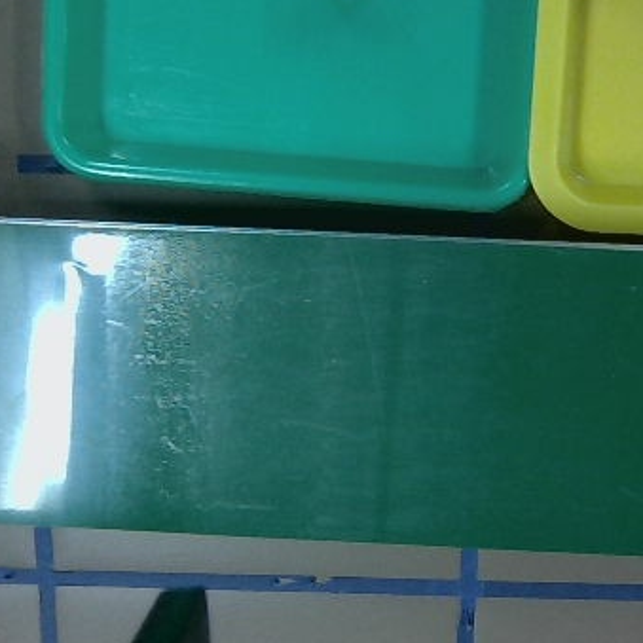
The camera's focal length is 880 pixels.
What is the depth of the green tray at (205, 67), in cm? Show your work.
Real size ≈ 24.4 cm
Edges: (47, 9), (534, 22)
Size in pixels = √((534 - 47)² + (22 - 9)²) = 487 px
Depth = focal length × real size / size in pixels = 880 × 24.4 / 487 = 44.1 cm
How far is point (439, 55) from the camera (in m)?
0.46
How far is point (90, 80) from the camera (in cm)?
45.9
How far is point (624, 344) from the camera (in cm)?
40.9
